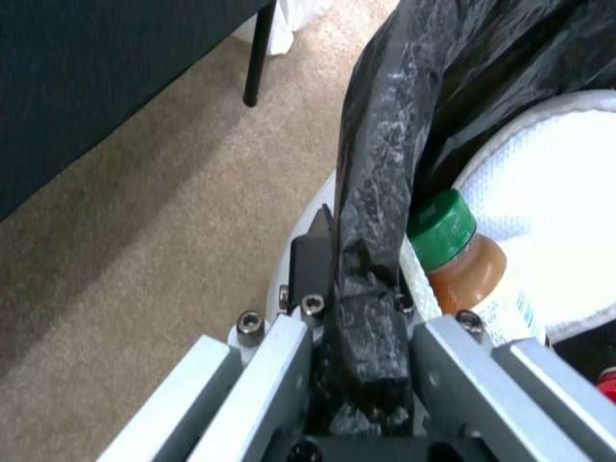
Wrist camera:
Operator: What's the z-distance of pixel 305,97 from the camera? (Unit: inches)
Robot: Close to 24.6 inches.
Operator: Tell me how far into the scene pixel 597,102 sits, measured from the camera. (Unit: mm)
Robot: About 167 millimeters.
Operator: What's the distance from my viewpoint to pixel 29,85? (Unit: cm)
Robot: 18.4 centimeters from the camera.
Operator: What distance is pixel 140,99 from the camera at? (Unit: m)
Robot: Maybe 0.274 meters.
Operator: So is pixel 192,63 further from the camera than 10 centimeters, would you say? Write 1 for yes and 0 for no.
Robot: 1
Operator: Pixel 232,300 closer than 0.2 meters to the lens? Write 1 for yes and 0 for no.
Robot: 0
